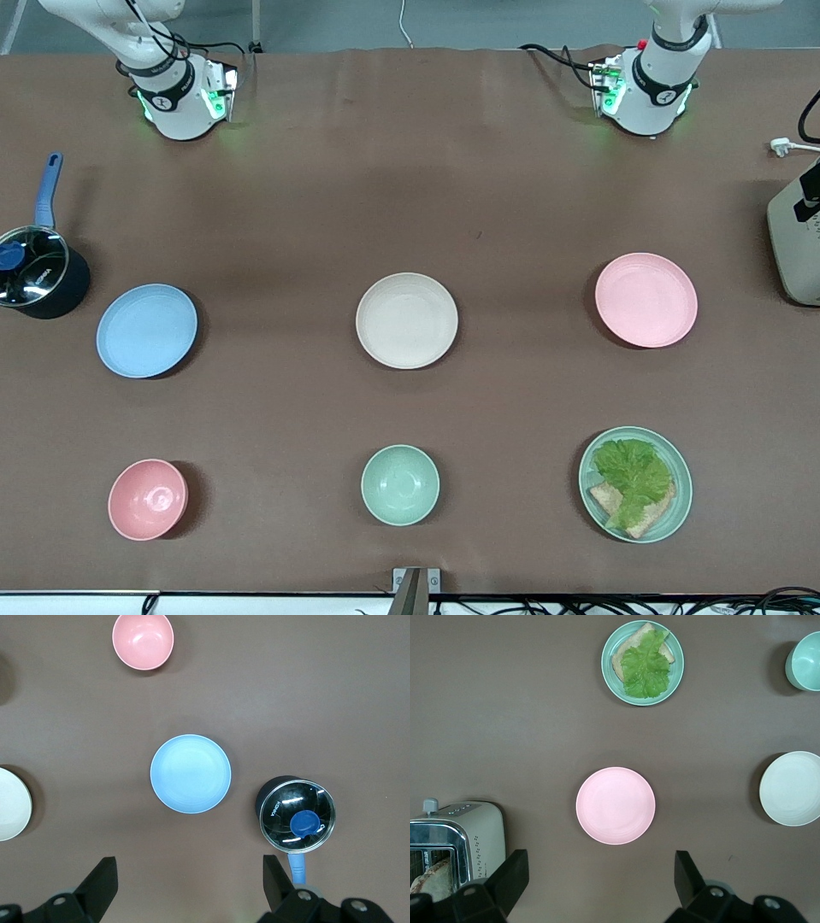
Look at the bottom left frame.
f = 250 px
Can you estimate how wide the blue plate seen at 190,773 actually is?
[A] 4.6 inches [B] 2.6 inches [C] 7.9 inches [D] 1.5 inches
[C] 7.9 inches
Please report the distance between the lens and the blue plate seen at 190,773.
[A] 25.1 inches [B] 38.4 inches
[A] 25.1 inches
